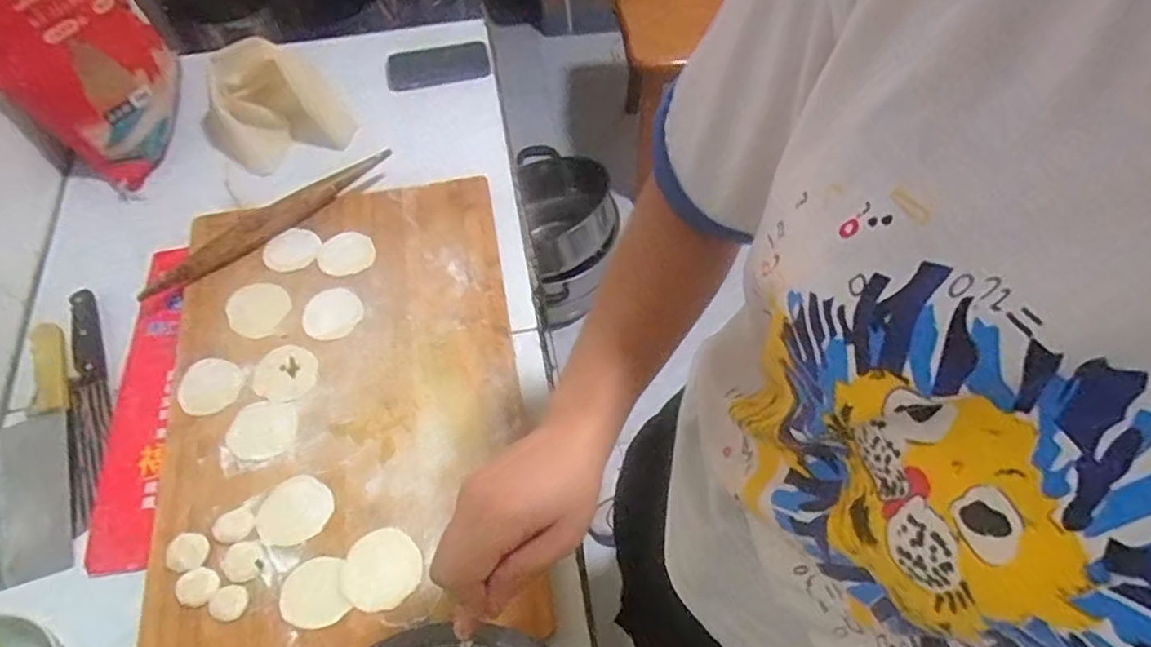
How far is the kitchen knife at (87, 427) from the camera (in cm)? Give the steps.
Opposite edges: (90, 290), (86, 531)
Real span parallel to the image plane ~ 26.9 cm
Span in the image = sqrt((90 - 86)**2 + (531 - 290)**2) = 241 px
Focal length ~ 650 px
Depth = focal length * real span / span in the image = 650 * 26.9 / 241 = 72.6 cm
